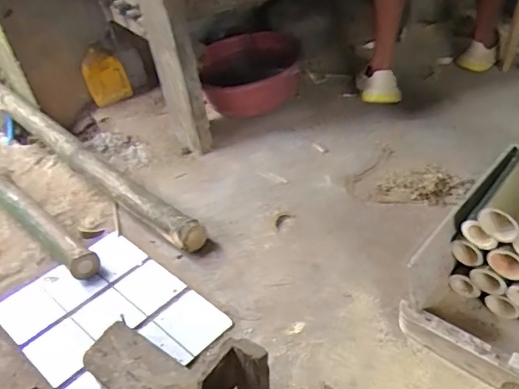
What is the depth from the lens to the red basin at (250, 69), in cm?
147.9
